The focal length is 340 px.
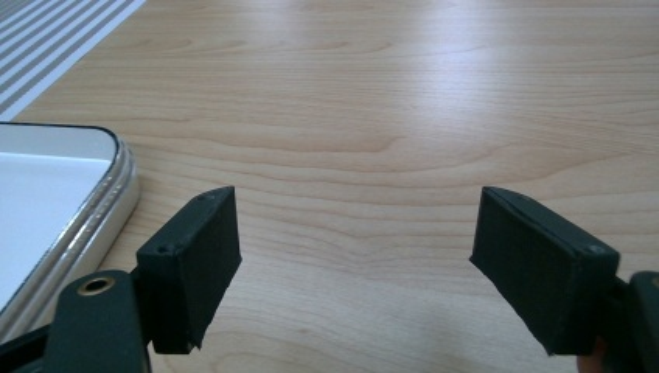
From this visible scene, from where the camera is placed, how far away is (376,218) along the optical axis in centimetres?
15.8

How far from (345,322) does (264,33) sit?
24.0 centimetres

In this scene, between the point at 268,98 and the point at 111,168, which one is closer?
the point at 111,168

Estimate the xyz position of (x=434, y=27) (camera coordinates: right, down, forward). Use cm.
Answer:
(8.0, -12.1, 25.5)

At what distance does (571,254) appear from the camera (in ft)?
0.204

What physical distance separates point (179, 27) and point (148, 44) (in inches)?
1.30

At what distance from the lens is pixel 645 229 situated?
140 mm

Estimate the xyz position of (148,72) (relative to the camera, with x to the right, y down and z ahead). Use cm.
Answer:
(-14.1, -8.9, 26.2)

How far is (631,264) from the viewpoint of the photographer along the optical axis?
0.132m

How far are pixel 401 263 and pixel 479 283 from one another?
0.102 ft

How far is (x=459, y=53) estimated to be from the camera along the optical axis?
0.231m

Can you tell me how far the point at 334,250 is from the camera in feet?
0.494

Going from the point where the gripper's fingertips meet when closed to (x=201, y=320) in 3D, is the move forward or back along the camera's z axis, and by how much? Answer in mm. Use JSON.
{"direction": "back", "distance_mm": 43}

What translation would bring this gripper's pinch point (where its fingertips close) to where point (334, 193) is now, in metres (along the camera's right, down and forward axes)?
(-0.006, -0.003, 0.058)

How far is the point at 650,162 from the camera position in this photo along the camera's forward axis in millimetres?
160

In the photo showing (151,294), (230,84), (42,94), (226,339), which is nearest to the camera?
(151,294)

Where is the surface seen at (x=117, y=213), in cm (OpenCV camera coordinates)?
(-10.0, 1.3, 15.9)

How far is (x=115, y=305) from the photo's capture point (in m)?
0.055

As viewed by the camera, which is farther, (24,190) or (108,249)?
(24,190)

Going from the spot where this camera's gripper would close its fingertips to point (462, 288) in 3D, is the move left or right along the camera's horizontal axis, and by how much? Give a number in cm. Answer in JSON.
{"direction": "right", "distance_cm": 4.4}

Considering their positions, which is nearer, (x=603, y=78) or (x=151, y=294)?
(x=151, y=294)

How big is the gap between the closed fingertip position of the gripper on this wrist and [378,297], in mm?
46

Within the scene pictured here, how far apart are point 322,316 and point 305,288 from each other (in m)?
0.014

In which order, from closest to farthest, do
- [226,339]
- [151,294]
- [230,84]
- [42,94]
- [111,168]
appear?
[151,294]
[226,339]
[111,168]
[230,84]
[42,94]

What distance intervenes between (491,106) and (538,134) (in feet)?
0.099

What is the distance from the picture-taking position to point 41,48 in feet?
1.009

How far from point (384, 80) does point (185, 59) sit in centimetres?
16.0
